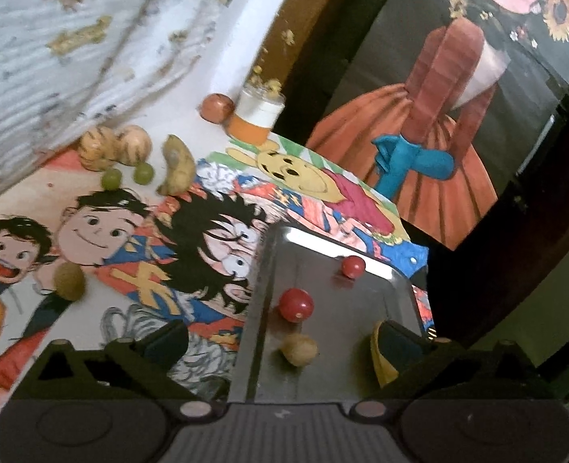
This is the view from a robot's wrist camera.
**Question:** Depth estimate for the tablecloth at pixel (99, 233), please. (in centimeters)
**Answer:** 23.1 centimeters.

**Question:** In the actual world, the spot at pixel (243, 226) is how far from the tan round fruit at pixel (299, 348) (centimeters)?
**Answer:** 16.8 centimeters.

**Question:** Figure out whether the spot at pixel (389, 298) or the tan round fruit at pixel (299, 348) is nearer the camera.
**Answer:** The tan round fruit at pixel (299, 348).

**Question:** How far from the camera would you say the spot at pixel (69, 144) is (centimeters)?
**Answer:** 25.9 centimeters.

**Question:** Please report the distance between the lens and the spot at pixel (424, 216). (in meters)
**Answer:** 0.832 meters.

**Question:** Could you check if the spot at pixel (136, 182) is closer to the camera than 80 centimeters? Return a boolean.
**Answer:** True

